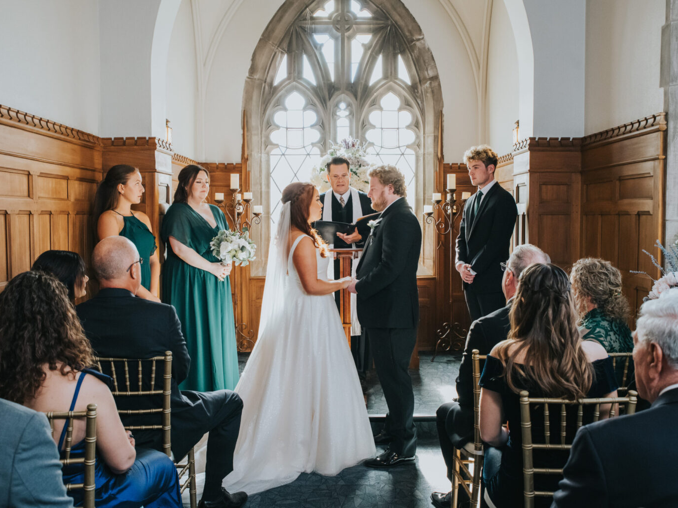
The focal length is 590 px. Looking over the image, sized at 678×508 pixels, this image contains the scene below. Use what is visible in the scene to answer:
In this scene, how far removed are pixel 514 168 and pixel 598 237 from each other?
3.03ft

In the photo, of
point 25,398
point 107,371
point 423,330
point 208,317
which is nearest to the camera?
point 25,398

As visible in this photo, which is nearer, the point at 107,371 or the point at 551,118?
the point at 107,371

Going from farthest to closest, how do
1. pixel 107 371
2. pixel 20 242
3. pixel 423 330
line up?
pixel 423 330, pixel 20 242, pixel 107 371

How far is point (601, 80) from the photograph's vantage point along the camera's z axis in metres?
4.16

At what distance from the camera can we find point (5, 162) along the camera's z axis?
9.75ft

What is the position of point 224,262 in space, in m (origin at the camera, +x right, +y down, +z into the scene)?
(-0.76, 0.05, 3.93)

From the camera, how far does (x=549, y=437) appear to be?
68.6 inches

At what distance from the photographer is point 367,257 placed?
11.3ft

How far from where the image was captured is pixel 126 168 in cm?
376

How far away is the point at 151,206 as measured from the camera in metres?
4.27

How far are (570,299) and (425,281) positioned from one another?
4563 mm

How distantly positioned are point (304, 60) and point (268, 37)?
46 cm

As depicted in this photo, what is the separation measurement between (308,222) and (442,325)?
11.2 feet

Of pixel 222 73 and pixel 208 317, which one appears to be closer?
pixel 208 317

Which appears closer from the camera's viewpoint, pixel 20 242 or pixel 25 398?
pixel 25 398

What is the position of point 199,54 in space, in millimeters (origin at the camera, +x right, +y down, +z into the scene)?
(-1473, -2119, 6227)

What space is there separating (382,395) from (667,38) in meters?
3.07

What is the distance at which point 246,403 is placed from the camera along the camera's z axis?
3.25 metres

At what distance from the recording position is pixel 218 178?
6.43 meters

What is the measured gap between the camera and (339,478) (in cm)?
307

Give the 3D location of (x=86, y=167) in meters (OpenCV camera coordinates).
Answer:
(-1.72, -0.59, 4.00)

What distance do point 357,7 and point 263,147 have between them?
1.87m
